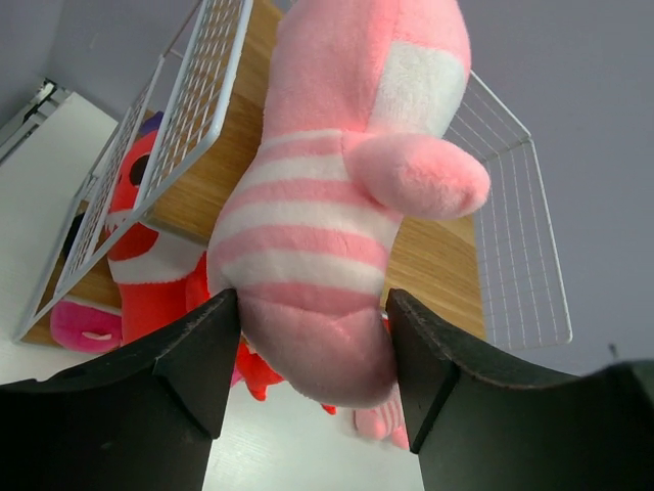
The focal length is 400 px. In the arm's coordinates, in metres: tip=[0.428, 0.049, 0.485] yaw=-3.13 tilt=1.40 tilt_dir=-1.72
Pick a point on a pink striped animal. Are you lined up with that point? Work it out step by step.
Pink striped animal: pixel (369, 74)
Where the gripper would land if lowered straight down: (314, 294)
Gap right in the picture ≈ -0.018 m (measured parallel to the ground, though from here the point appears right of the landing spot)
Gap up in the picture ≈ 0.057 m
Picture right, in the arm's axes = (cos(yaw), sin(yaw)) = (cos(-3.13), sin(-3.13)) = (-1.000, -0.012)
Picture up, in the arm's axes = (-sin(yaw), cos(yaw)) = (0.012, -1.000)
Move = gap right × picture right + gap up × picture up = -0.018 × (-1.000, -0.012) + 0.057 × (0.012, -1.000) = (0.019, -0.057) m
Goal = tip + move = (0.428, 0.049) + (0.019, -0.057) = (0.447, -0.008) m
Distance to move = √(0.019² + (-0.057)²) = 0.060 m
Lined up (within 0.02 m)? 0.060 ≥ 0.02, so no
